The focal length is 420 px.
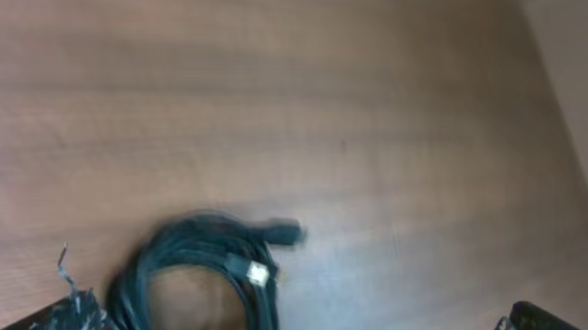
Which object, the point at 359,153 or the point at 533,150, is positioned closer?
the point at 359,153

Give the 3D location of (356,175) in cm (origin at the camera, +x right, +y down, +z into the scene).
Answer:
(6.5, 1.1, 43.5)

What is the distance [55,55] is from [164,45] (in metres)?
0.08

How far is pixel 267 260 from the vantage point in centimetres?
32.2

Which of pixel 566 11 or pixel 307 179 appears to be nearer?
pixel 307 179

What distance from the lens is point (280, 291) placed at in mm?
347

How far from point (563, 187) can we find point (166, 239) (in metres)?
0.70

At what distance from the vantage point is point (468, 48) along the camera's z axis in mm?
656

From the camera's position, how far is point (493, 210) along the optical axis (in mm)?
567

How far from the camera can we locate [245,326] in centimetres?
32.1

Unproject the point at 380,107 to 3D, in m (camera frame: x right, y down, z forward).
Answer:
(0.100, -0.067, 0.489)

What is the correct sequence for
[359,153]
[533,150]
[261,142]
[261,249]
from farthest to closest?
[533,150]
[359,153]
[261,142]
[261,249]

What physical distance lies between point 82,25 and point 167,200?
0.14 m

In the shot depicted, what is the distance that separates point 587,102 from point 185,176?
0.78m

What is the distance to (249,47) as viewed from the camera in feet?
1.32

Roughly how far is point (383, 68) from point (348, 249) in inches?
9.32

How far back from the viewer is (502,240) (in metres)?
0.56

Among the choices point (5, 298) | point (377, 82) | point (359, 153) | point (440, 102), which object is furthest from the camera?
point (440, 102)

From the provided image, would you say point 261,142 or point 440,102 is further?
point 440,102

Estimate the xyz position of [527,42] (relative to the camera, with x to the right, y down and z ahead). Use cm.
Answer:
(45.7, -24.0, 80.7)

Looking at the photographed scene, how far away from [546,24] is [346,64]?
0.58 metres

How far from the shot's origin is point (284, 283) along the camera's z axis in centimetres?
35.1

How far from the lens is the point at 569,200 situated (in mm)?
716
